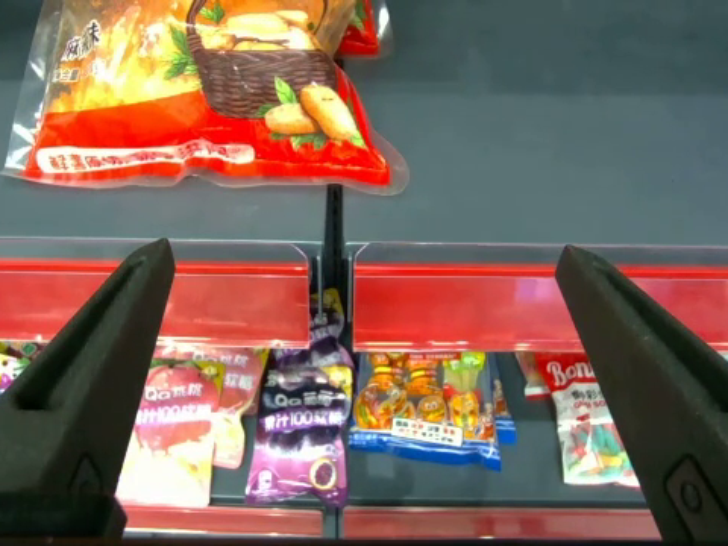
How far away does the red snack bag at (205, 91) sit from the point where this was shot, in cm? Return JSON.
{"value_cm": 19.6}
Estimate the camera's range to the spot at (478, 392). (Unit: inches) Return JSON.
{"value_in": 20.5}
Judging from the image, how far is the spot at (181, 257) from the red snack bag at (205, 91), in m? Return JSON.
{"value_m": 0.067}
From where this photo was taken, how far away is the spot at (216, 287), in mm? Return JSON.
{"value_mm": 189}
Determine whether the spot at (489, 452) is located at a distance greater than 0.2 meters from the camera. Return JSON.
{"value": true}
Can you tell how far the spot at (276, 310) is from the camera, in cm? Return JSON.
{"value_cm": 19.4}
